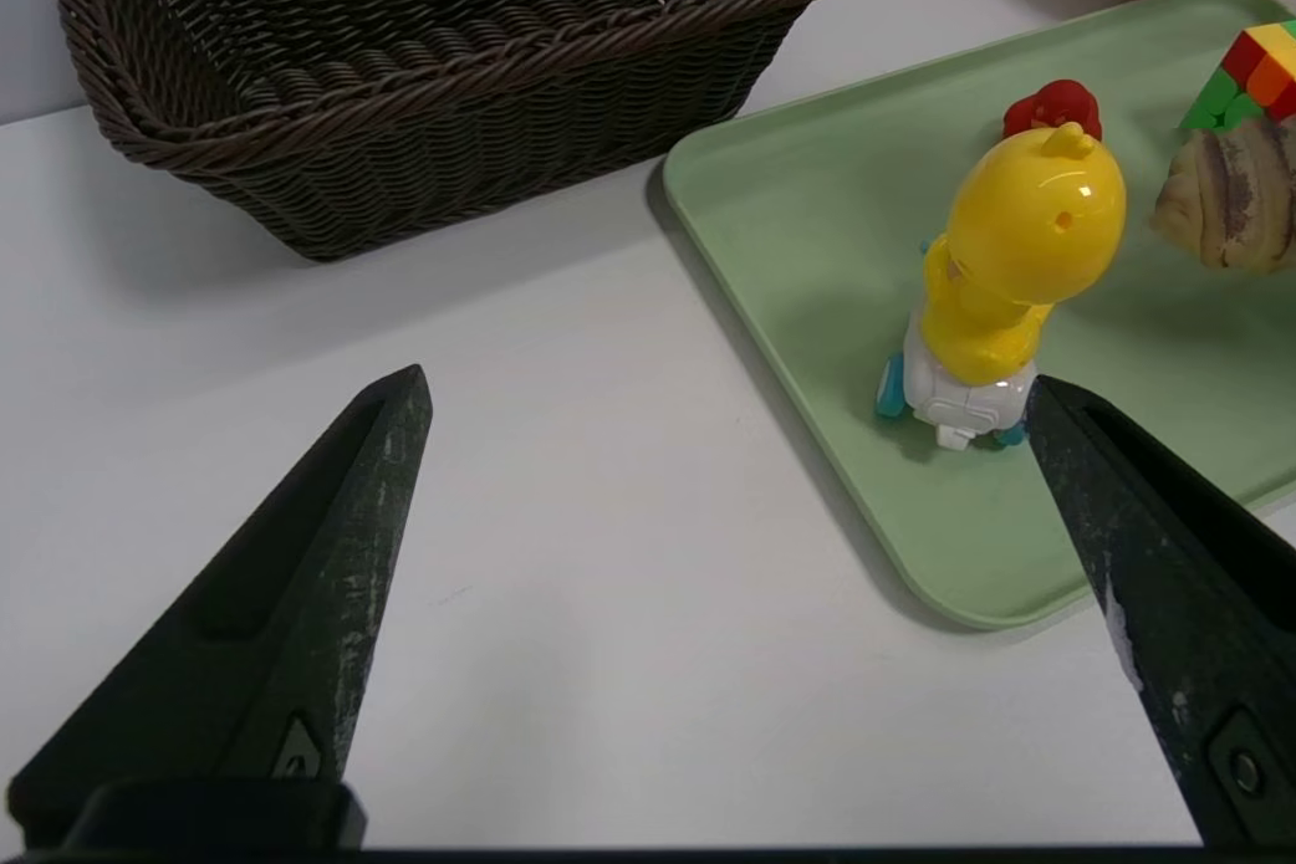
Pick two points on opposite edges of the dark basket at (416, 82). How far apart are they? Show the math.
Physical size ≈ 26.2 cm
Opposite edges: (95, 115), (730, 115)
Size in the image = 730 − 95 = 635 px
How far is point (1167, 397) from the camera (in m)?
0.326
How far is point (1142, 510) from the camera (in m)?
0.092
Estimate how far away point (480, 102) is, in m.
0.300
